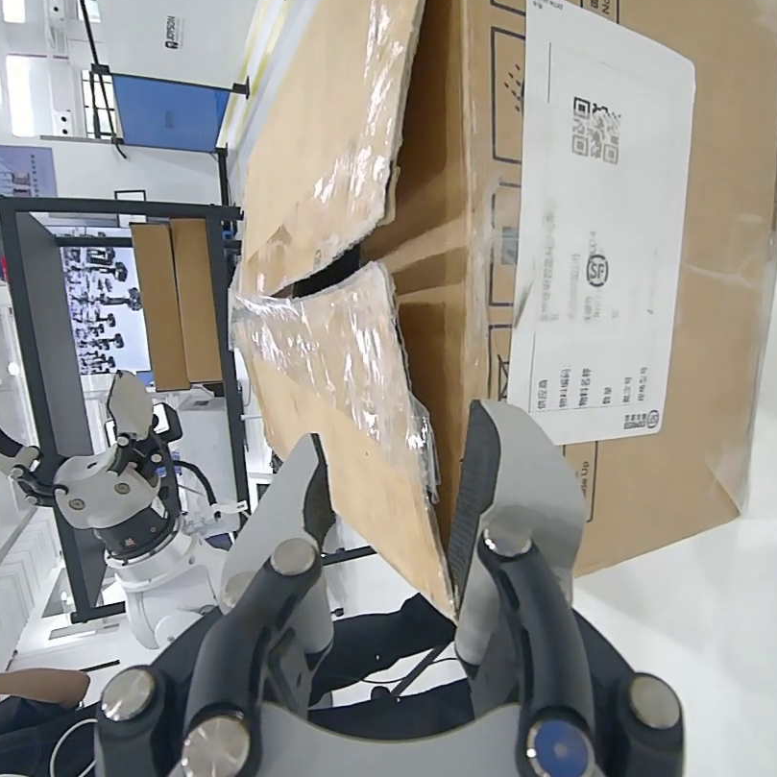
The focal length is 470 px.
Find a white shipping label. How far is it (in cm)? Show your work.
Position in the image: (605, 217)
Edges: (592, 440), (612, 21)
Apparent size = √((612 - 592)² + (440 - 21)²) = 419 px
Physical size ≈ 13.0 cm
Distance = focal length × physical size / apparent size = 470 × 13.0 / 419 = 14.6 cm
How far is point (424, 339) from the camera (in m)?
0.148
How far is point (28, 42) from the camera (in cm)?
336.9
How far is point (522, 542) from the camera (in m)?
0.080
